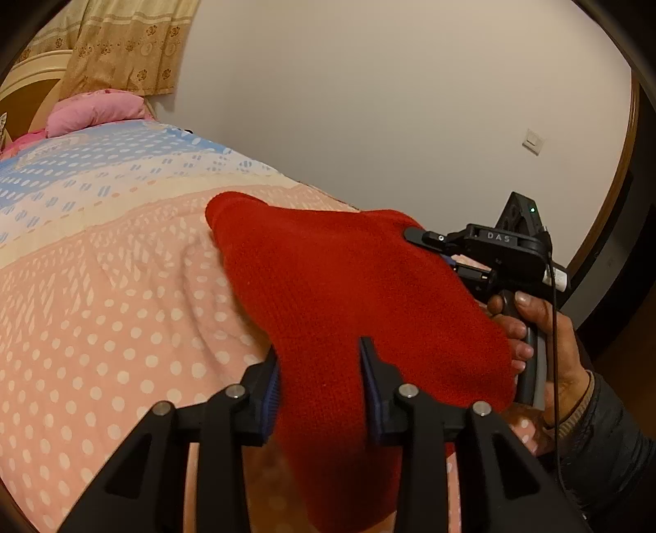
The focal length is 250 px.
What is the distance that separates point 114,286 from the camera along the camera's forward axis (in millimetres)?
167

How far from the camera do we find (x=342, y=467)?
0.078 metres

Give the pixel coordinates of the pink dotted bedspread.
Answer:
(102, 328)

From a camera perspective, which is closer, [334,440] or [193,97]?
[334,440]

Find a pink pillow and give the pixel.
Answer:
(98, 110)

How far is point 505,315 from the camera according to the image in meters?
0.185

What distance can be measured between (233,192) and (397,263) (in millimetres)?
173

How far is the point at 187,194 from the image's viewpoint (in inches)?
12.62

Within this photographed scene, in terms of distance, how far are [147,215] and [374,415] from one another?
328 mm

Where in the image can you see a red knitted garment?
[335, 294]

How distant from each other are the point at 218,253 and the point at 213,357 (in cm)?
12.2

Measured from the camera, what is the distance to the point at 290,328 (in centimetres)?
11.3

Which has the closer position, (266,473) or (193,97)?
(266,473)

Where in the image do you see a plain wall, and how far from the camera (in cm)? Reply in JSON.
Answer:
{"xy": [369, 103], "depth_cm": 103.3}

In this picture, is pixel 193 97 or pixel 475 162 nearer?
pixel 475 162

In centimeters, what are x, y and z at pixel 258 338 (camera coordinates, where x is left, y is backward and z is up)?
(4.6, -17.7, -4.2)

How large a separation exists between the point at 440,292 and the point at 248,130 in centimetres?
185.9

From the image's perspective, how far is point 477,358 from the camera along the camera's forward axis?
0.142m

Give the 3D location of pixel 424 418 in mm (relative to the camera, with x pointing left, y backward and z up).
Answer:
(-31, -62, -41)

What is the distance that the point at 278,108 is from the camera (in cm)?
132.9

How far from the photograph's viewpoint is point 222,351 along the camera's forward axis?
157 millimetres
